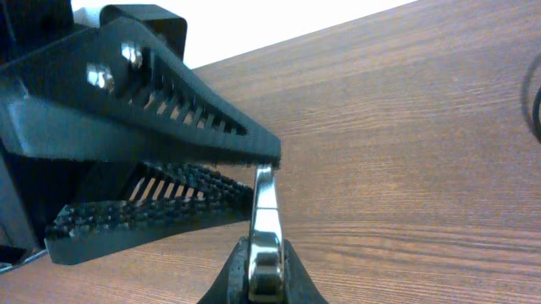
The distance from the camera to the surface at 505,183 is 255 millimetres.
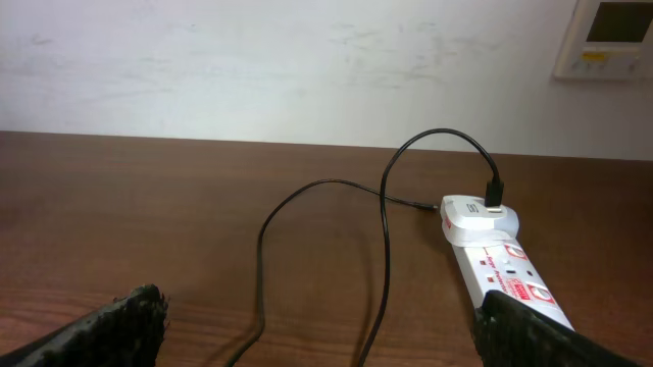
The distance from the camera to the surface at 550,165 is 575 millimetres.
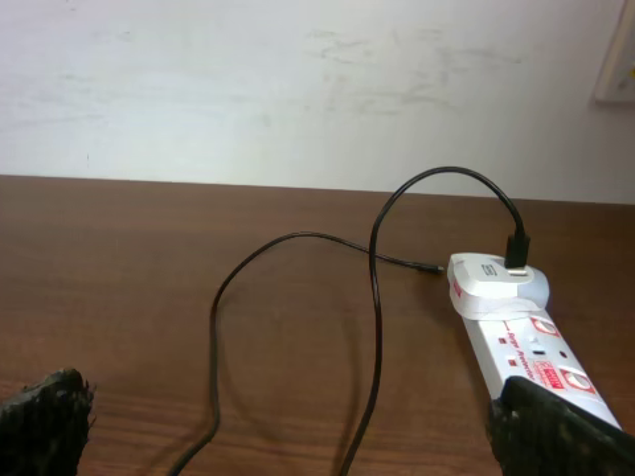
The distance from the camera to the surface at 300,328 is 368 millimetres.
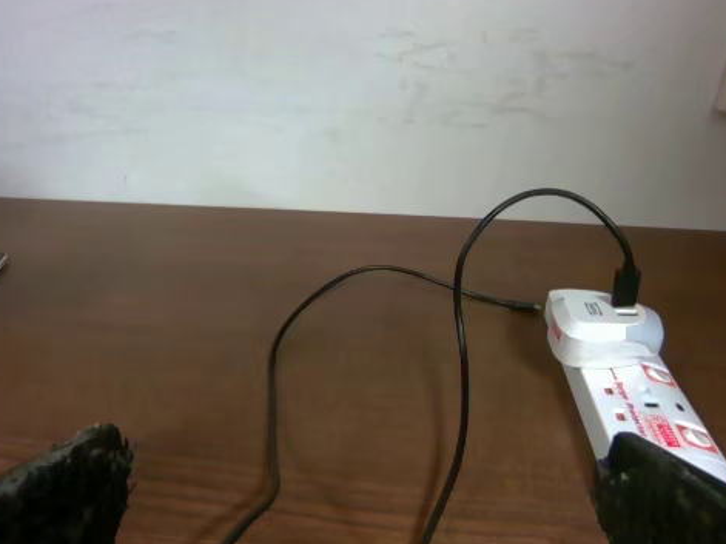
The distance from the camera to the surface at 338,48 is 542 millimetres.
